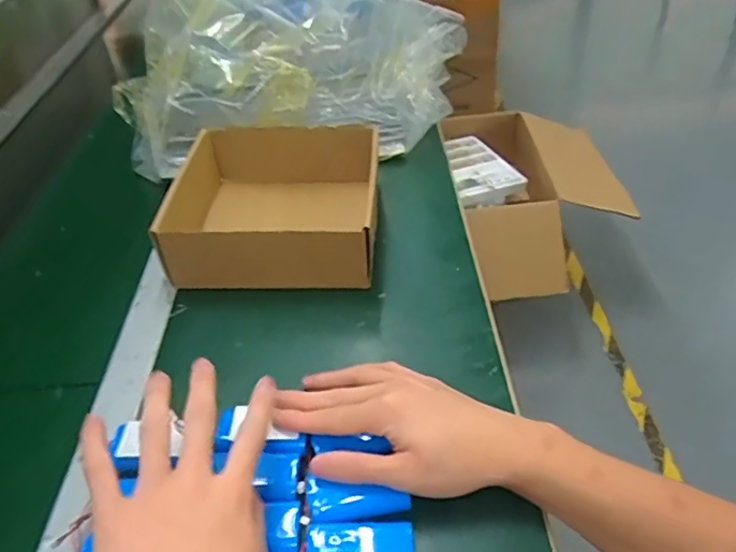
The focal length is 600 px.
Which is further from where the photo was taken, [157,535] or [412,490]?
[412,490]

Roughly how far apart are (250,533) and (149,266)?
0.35 m

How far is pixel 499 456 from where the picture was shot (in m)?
0.39

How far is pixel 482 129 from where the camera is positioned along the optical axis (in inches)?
62.13

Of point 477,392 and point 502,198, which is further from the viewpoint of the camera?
point 502,198

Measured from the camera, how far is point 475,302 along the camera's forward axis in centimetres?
55.4

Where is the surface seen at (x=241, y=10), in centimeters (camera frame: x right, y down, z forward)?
(-14.8, -31.2, 70.9)

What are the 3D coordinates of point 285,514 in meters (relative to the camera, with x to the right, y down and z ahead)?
(-0.054, 0.157, 0.396)

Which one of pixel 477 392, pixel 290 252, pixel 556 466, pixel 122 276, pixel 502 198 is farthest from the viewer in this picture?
pixel 502 198

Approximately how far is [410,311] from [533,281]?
37.59 inches

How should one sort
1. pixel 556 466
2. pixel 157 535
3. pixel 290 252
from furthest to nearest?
pixel 290 252 > pixel 556 466 > pixel 157 535

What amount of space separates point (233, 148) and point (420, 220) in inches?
9.41

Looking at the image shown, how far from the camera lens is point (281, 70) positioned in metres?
0.65

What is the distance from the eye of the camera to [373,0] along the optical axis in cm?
68.1

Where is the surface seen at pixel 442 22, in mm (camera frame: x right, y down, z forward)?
(90, -308, 732)

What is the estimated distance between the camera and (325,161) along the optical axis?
69.5cm

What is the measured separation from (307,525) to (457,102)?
1.95 meters

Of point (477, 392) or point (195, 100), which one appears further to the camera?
point (195, 100)

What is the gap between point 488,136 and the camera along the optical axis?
1588 mm

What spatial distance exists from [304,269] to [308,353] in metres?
0.08

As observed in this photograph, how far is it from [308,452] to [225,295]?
20.6 centimetres

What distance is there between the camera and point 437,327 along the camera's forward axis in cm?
54.5

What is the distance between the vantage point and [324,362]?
536 millimetres
